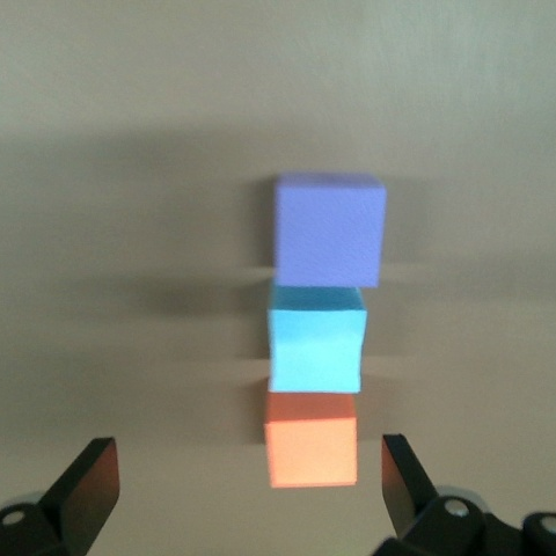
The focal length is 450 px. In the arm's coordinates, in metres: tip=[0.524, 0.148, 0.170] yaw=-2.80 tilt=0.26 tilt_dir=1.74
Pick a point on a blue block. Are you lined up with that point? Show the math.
Blue block: at (316, 323)
Where the gripper would land: (267, 316)
Error right in the picture ≈ 0.029 m
Error up in the picture ≈ -0.003 m
Picture right, in the arm's axes = (cos(yaw), sin(yaw)) = (cos(-2.80), sin(-2.80)) = (-0.942, -0.335)
Picture up, in the arm's axes = (-sin(yaw), cos(yaw)) = (0.335, -0.942)
Move = error right × picture right + error up × picture up = 0.029 × (-0.942, -0.335) + (-0.003) × (0.335, -0.942) = (-0.028, -0.007) m
Target = tip + move = (0.524, 0.148) + (-0.028, -0.007) = (0.496, 0.141) m
Length of the move = √((-0.028)² + (-0.007)²) = 0.029 m
Lined up (within 0.02 m)? 0.029 ≥ 0.02, so no
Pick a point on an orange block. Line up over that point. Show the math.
Orange block: at (308, 428)
Where the gripper would land: (267, 316)
Error right in the picture ≈ 0.026 m
Error up in the picture ≈ -0.093 m
Picture right, in the arm's axes = (cos(yaw), sin(yaw)) = (cos(-2.80), sin(-2.80)) = (-0.942, -0.335)
Picture up, in the arm's axes = (-sin(yaw), cos(yaw)) = (0.335, -0.942)
Move = error right × picture right + error up × picture up = 0.026 × (-0.942, -0.335) + (-0.093) × (0.335, -0.942) = (-0.056, 0.079) m
Target = tip + move = (0.524, 0.148) + (-0.056, 0.079) = (0.468, 0.227) m
Length of the move = √((-0.056)² + 0.079²) = 0.097 m
Lined up to begin with (within 0.02 m)? 0.097 ≥ 0.02, so no
